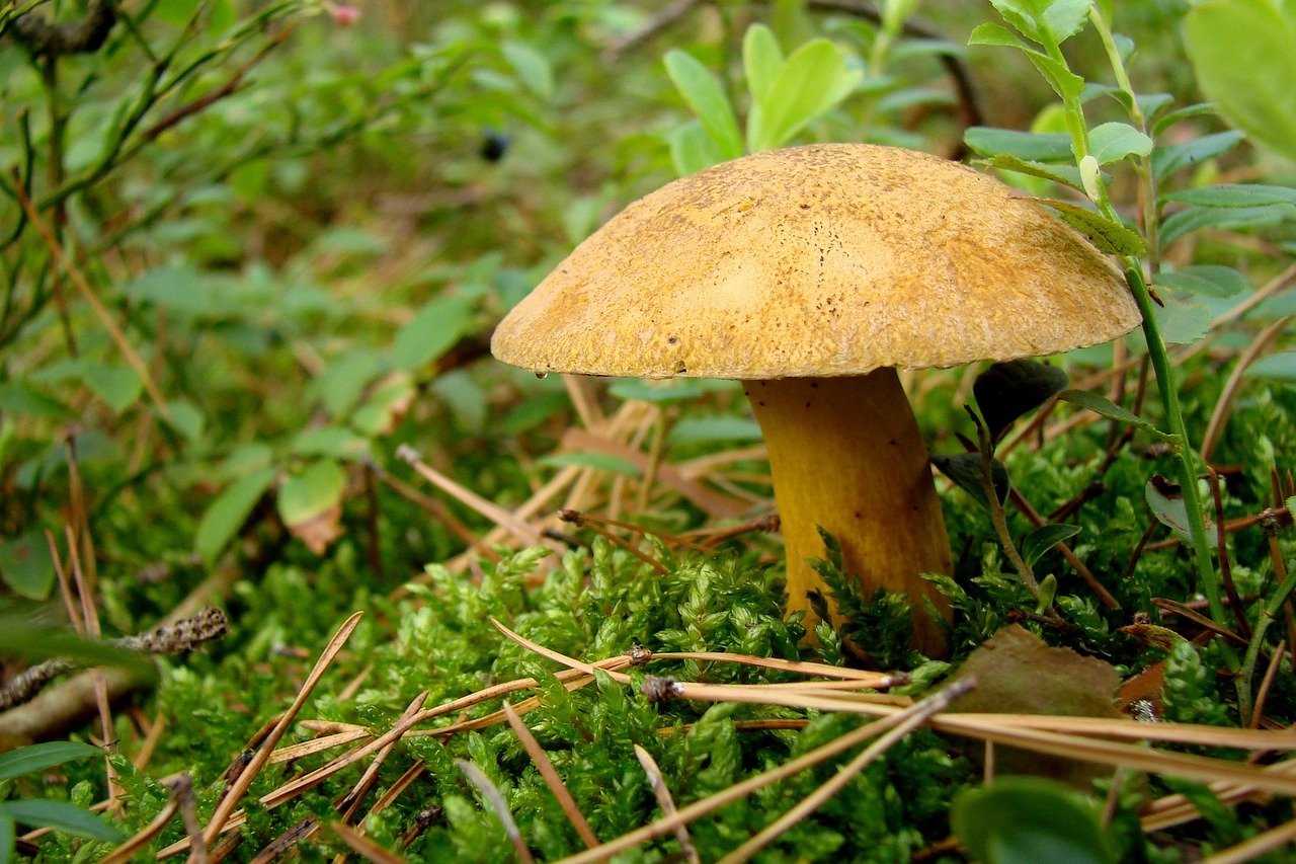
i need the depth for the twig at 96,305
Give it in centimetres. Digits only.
23.5

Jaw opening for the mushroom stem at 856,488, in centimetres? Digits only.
2.3

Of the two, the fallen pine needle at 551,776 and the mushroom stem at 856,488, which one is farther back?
mushroom stem

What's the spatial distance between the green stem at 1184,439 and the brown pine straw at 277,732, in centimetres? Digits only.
12.5

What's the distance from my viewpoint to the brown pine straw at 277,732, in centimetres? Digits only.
14.2

